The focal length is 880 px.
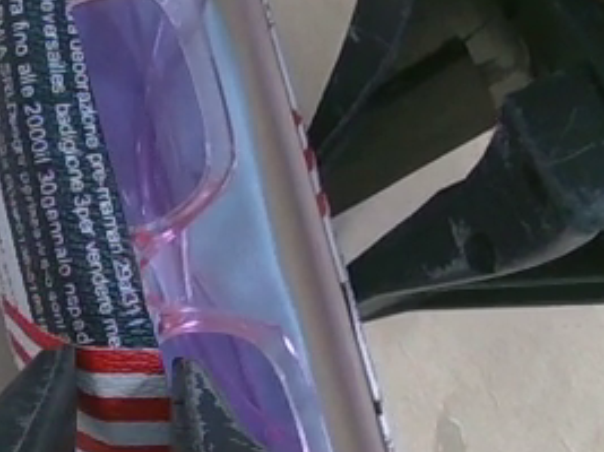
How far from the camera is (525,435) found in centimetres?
29.4

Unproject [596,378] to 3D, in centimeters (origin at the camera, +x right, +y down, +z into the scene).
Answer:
(10.0, 5.3, 32.0)

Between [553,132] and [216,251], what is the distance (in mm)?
74

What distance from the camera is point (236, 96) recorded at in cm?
18.8

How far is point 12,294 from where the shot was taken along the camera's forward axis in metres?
0.151

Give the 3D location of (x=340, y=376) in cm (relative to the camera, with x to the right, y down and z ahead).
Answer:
(0.8, 3.2, 19.0)

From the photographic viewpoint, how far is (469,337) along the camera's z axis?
28.7 centimetres

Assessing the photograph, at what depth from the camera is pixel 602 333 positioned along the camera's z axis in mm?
327

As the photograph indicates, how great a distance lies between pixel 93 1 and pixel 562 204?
103mm

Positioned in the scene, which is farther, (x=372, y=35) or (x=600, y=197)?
(x=372, y=35)

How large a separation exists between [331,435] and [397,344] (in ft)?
0.272

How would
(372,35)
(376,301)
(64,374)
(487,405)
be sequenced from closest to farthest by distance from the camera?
(64,374) < (372,35) < (376,301) < (487,405)

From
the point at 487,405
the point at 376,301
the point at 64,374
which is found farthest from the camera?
the point at 487,405

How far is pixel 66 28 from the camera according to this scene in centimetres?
15.6

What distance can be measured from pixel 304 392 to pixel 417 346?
0.299 ft

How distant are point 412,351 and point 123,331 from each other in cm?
14.4

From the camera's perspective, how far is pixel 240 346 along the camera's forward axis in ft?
0.610

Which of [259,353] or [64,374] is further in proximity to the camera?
[259,353]

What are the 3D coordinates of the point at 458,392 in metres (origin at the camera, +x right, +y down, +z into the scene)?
(0.047, 0.051, 0.280)

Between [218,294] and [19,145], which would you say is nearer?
[19,145]

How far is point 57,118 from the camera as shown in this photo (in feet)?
0.486

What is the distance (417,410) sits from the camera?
10.55 inches

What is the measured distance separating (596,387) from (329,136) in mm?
168
